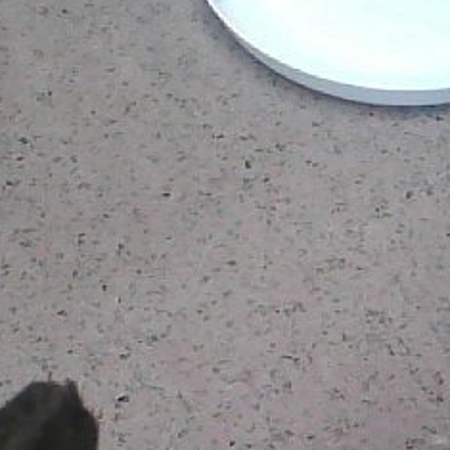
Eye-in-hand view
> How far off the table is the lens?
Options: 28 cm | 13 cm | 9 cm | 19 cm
28 cm
